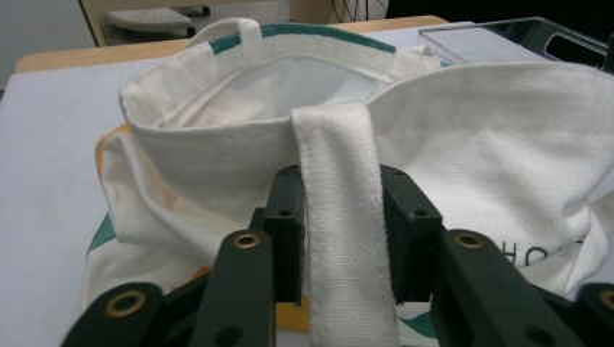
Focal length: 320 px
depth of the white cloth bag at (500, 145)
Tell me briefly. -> 144 mm or so.
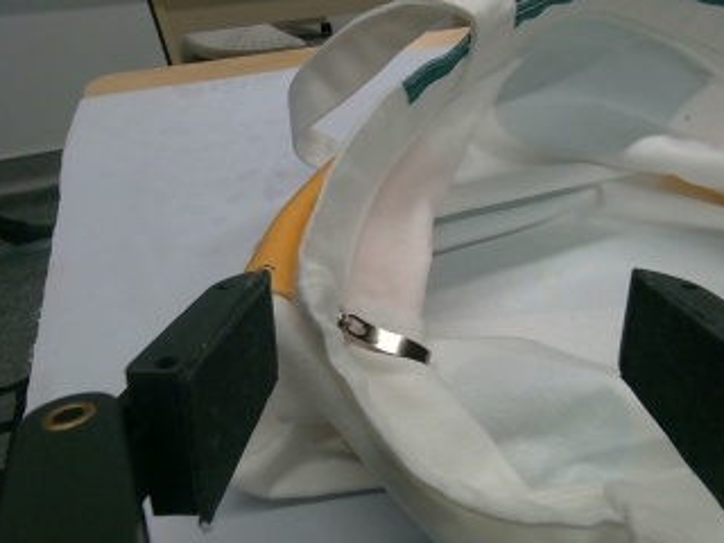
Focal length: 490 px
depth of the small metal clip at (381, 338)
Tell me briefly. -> 164 mm or so.
